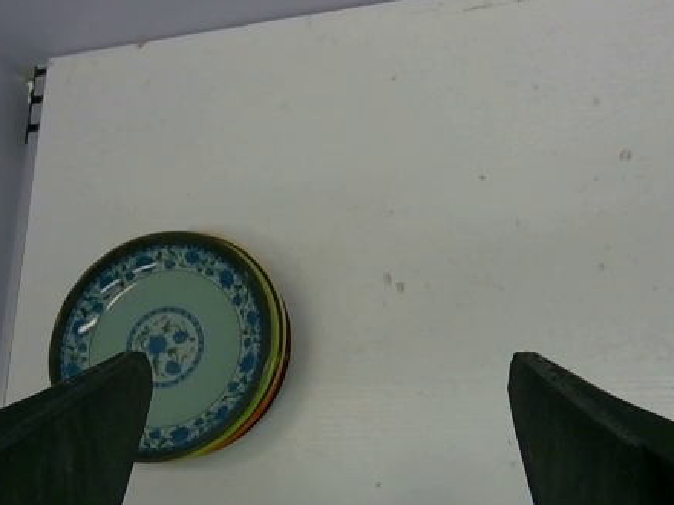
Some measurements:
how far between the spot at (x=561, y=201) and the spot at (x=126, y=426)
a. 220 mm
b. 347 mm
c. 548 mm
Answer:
b. 347 mm
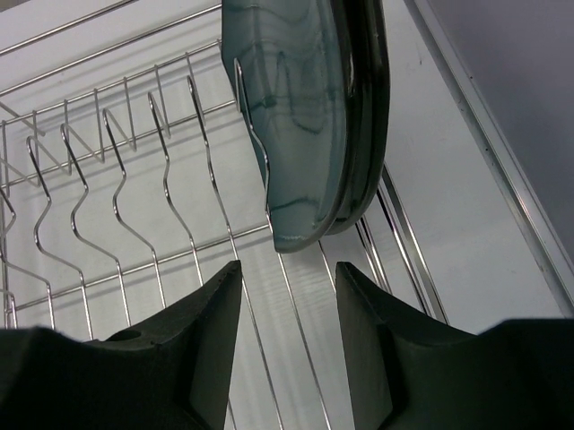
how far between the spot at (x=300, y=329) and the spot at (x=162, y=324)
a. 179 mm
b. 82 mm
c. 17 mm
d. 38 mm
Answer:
a. 179 mm
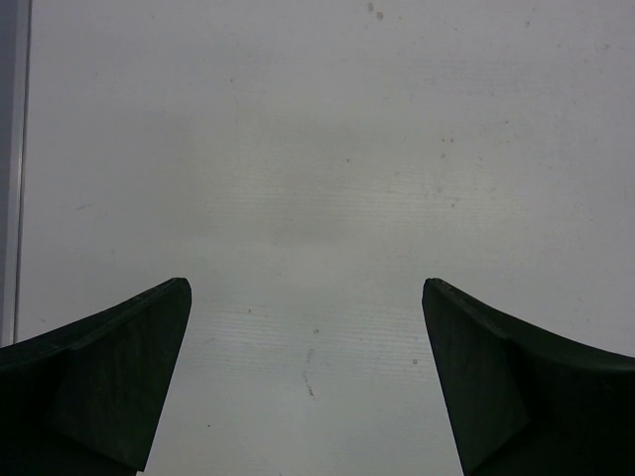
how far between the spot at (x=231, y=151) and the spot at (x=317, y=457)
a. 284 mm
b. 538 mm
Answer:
a. 284 mm
